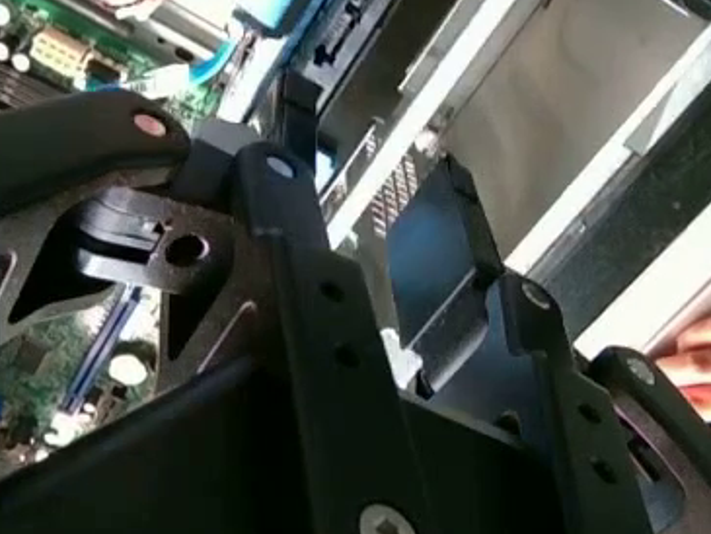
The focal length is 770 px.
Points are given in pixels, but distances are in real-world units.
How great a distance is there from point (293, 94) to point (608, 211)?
3.29 inches

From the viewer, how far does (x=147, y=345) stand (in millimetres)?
402

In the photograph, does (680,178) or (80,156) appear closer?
(80,156)

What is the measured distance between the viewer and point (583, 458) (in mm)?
90

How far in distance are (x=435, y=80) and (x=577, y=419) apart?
0.107m

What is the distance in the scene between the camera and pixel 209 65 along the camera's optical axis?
0.267m

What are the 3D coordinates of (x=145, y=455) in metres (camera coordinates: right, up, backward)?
(-0.019, -0.017, -0.070)

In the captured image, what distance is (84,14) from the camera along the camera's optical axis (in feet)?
1.015

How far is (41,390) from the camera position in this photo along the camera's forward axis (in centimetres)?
41.8

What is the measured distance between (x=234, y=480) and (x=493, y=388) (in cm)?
5.0

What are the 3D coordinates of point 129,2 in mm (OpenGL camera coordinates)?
(-91, 107, -300)

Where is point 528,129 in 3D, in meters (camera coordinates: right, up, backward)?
(0.061, 0.049, -0.272)

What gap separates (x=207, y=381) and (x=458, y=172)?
8.7cm

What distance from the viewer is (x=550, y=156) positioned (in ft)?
0.807

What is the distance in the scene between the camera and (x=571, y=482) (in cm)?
8.6

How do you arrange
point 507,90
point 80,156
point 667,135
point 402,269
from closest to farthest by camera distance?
1. point 80,156
2. point 402,269
3. point 667,135
4. point 507,90

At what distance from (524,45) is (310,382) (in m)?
0.266

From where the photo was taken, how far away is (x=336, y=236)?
8.08 inches

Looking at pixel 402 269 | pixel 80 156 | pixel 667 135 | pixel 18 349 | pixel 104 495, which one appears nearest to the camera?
pixel 104 495

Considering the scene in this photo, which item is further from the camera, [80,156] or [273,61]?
[273,61]

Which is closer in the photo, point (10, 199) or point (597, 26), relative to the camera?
point (10, 199)

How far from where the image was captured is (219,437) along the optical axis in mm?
76

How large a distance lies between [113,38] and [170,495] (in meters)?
0.284
